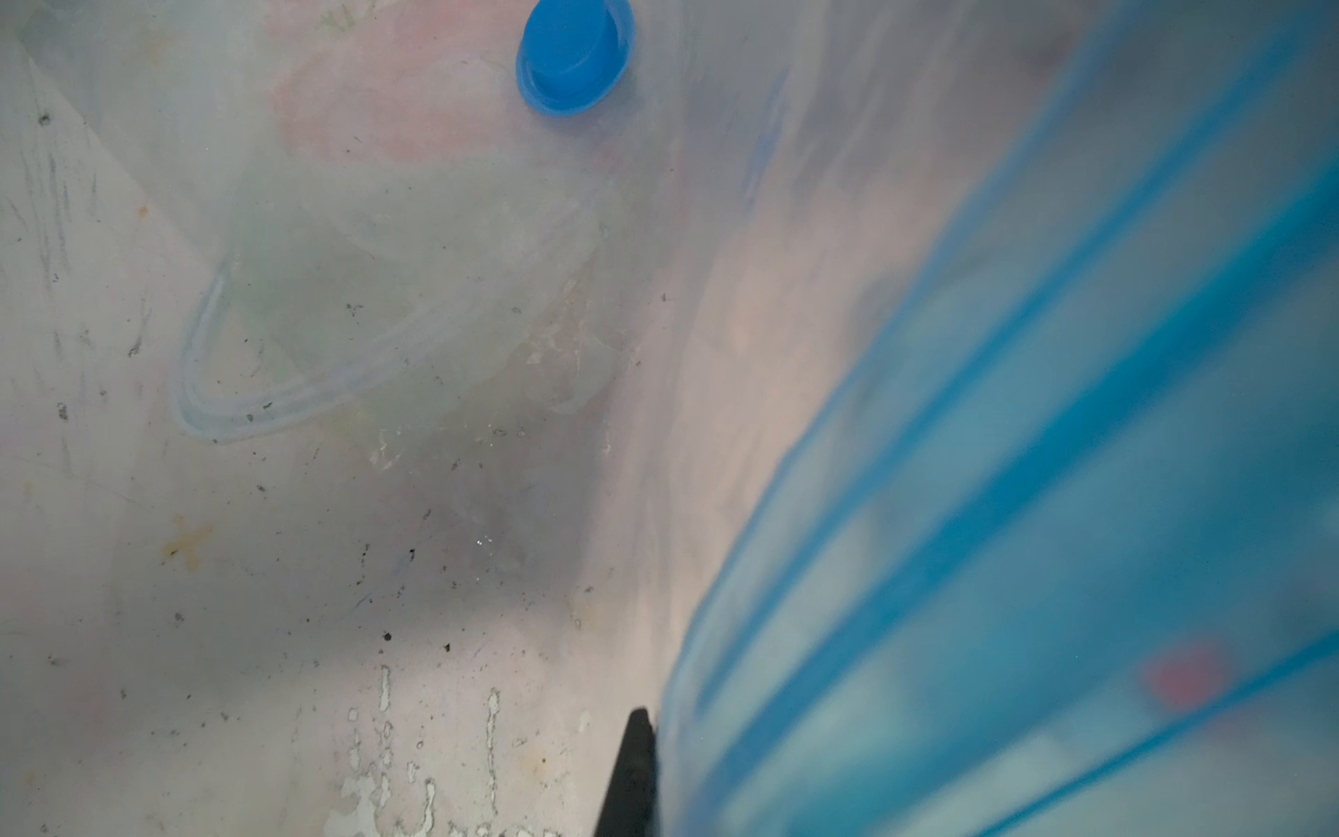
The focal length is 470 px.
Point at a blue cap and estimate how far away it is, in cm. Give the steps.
Location: (579, 36)
Opposite edges: (517, 58), (629, 58)
Apparent size = 629 - 517 = 112 px
Actual size ~ 4.5 cm
Distance from the camera = focal length * actual size / apparent size = 470 * 4.5 / 112 = 18.9 cm
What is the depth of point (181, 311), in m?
0.206
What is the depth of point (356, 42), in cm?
20.7
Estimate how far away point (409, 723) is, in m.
0.185
